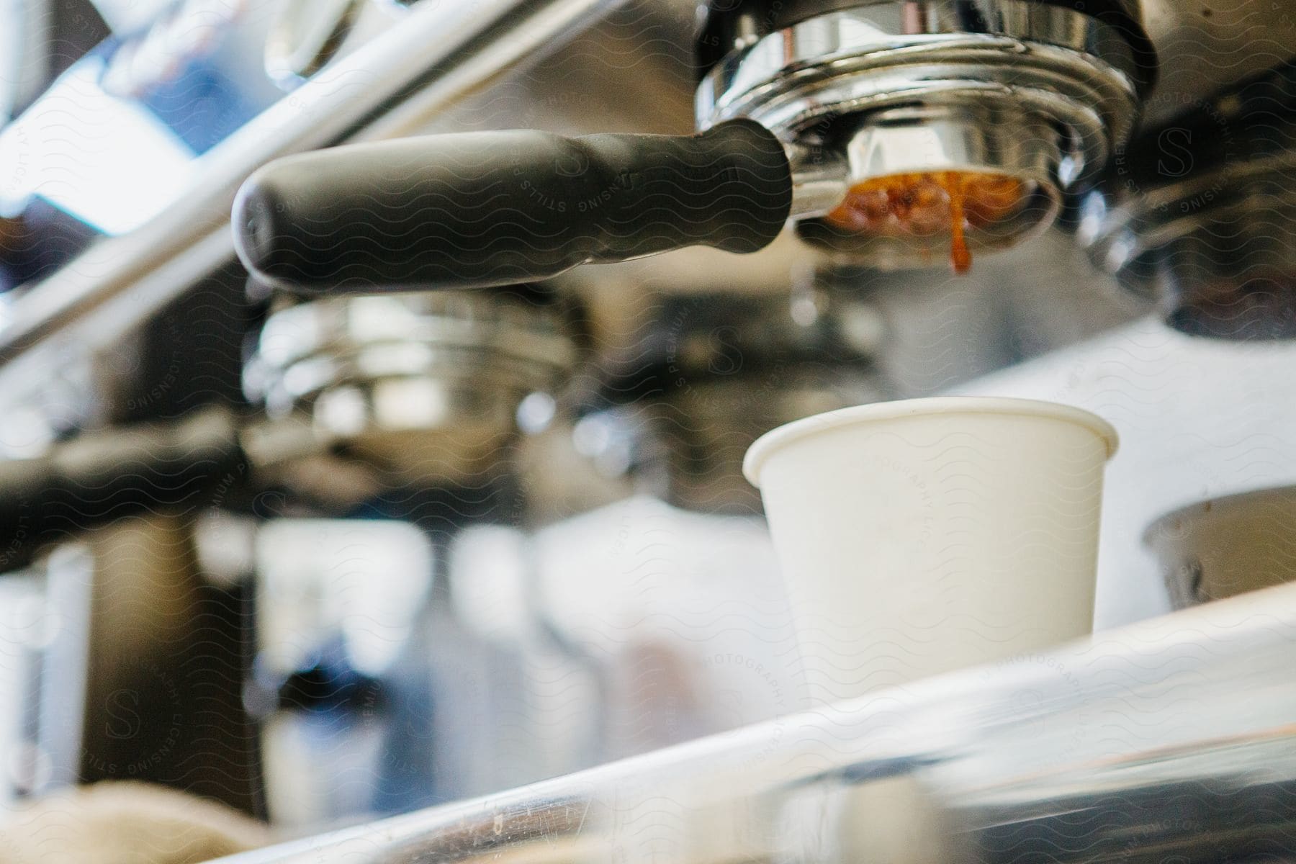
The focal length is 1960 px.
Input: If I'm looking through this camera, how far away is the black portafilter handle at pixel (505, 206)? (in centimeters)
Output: 38.7 cm
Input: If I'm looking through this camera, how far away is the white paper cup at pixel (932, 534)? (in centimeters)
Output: 42.6 cm
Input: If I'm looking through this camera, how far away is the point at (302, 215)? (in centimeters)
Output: 36.9 cm
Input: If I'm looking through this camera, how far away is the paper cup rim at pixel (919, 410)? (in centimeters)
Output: 42.7 cm
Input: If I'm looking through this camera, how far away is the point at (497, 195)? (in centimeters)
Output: 38.6 cm
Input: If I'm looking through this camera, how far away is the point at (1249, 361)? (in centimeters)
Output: 45.9 cm
